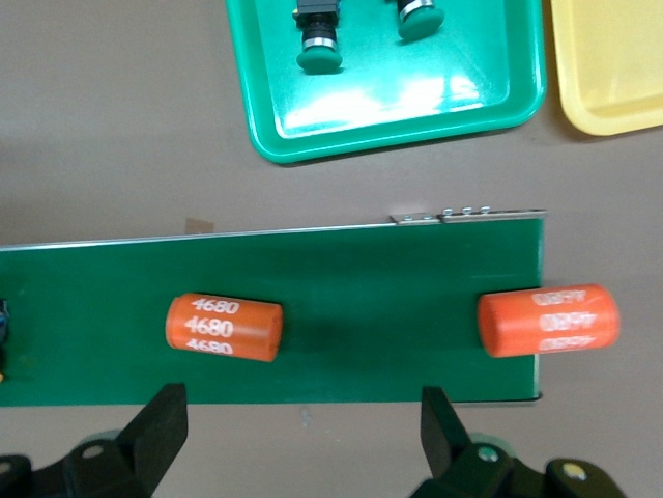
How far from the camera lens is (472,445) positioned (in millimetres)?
109

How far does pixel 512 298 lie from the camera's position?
29.4 centimetres

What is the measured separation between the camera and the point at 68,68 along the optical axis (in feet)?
1.25

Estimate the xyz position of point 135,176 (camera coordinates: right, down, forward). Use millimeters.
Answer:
(-197, -73, 395)

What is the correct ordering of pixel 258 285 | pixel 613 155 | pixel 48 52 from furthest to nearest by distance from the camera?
pixel 48 52 > pixel 613 155 > pixel 258 285

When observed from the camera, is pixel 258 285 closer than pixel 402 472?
Yes

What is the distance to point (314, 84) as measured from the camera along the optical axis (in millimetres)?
363

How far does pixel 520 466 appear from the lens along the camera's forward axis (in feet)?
0.35

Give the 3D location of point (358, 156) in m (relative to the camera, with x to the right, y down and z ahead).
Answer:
(0.023, -0.087, 0.372)

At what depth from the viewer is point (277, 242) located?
31.9cm

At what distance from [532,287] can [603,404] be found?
182 millimetres

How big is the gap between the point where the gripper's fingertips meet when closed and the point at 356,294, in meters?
0.16

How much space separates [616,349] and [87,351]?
0.49m

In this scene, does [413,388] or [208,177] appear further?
[208,177]

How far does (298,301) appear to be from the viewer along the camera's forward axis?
327 millimetres

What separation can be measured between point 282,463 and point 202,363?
0.570 feet

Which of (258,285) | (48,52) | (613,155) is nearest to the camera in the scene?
(258,285)

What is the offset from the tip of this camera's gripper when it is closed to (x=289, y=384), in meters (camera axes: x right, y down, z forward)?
(-0.027, 0.054, 0.176)

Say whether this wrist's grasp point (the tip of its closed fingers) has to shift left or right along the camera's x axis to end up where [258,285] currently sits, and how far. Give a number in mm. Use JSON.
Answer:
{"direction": "left", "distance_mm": 51}

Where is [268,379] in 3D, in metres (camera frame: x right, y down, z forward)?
(-0.056, 0.109, 0.341)

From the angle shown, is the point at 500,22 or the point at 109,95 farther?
the point at 109,95

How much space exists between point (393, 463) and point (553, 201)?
310 mm

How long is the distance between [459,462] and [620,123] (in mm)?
337

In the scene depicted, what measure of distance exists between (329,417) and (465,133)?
1.028 ft

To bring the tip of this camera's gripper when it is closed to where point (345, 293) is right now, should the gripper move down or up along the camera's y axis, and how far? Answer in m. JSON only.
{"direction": "up", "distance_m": 0.026}

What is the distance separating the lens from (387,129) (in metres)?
0.35

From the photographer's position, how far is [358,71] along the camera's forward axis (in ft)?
1.17
